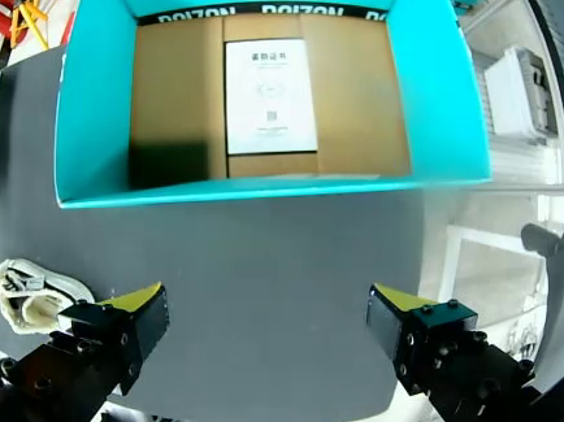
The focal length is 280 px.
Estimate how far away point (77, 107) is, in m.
0.218
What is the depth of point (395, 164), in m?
0.348
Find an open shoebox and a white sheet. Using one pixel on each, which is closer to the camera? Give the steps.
Open shoebox: pixel (100, 94), depth ≈ 26.2 cm
White sheet: pixel (269, 94), depth ≈ 34.5 cm
Depths: 26.2 < 34.5
Closer to the camera: open shoebox
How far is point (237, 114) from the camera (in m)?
0.345
